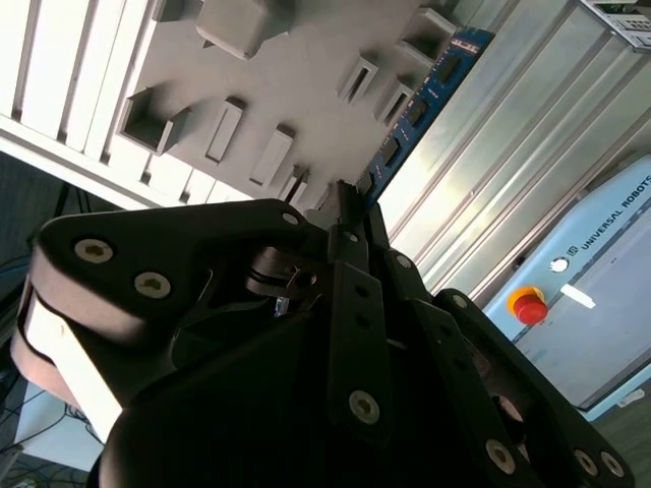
Prompt: What's the distance from my viewpoint to the spot at pixel (353, 358) (centimeters)?
Response: 7.9 centimeters.

Prompt: Say the depth of the spot at pixel (323, 55). Answer in centimeters.
Response: 31.8 centimeters.

Prompt: How far from the camera would you say the spot at pixel (582, 362) is (centimeters)?
Response: 45.2 centimeters.

Prompt: I'm wondering how far the spot at pixel (371, 227) is from the spot at pixel (85, 388). Answer in centimeters.
Response: 10.0 centimeters.

Prompt: Which is nearer in depth, the spot at pixel (316, 113) or the spot at pixel (371, 227)?
Response: The spot at pixel (371, 227).

Prompt: How far does the spot at pixel (74, 95) lie from the point of view of this shot (centimeters)?
Response: 34.6 centimeters.

Prompt: Find the distance between the spot at pixel (85, 388) and the camera. Answer in centimeters.
Response: 7.2 centimeters.

Prompt: Find the real distance, not the image one, between the spot at pixel (323, 55) and the spot at pixel (582, 362). Answer in centimeters.
Response: 43.0 centimeters.

